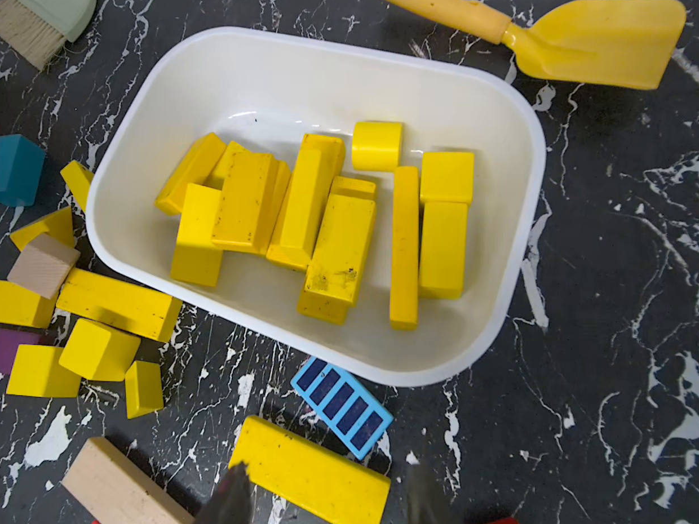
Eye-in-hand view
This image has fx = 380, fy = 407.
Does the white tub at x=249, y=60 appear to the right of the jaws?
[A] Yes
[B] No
B

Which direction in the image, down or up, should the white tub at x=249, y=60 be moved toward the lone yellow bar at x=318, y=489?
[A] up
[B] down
B

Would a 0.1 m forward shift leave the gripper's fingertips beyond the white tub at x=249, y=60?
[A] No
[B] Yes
A

